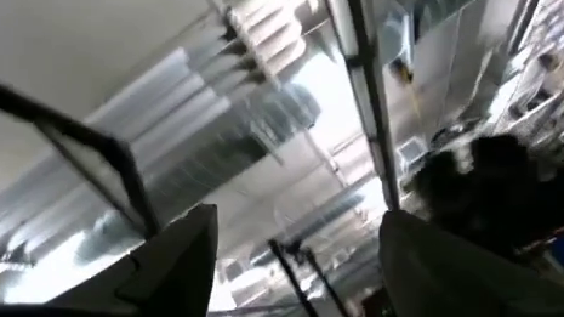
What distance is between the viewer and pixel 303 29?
2639 mm

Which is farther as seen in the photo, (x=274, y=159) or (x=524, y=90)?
(x=524, y=90)

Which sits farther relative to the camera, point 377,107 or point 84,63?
point 377,107

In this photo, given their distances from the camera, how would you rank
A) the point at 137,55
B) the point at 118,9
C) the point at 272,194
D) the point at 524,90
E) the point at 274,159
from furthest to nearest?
the point at 524,90 > the point at 272,194 > the point at 274,159 > the point at 137,55 > the point at 118,9

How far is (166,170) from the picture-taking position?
2910 millimetres

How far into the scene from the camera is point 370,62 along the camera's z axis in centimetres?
215.1

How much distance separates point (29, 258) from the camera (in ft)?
8.687

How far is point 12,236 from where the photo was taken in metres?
2.377

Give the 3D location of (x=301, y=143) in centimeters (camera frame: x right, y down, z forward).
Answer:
(20.2, -15.8, 422.3)

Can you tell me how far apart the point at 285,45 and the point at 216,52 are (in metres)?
0.413

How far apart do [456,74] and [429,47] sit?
100.8 cm

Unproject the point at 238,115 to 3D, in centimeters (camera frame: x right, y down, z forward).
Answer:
(-30.2, -29.2, 268.6)

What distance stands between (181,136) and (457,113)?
4.554 m

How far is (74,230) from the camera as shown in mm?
2762

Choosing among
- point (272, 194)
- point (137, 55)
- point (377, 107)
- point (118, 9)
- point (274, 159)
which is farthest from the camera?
point (272, 194)

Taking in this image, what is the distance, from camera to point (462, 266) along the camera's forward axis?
7.3 cm

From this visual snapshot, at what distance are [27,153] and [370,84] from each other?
2.302 metres

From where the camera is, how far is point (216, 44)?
79.03 inches

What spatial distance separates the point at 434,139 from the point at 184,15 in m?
4.315

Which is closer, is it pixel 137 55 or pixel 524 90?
pixel 137 55

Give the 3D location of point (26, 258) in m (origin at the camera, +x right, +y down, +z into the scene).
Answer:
(-1.768, 0.687, 2.628)

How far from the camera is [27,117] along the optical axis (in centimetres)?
67.5

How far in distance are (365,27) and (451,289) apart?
1.947 m
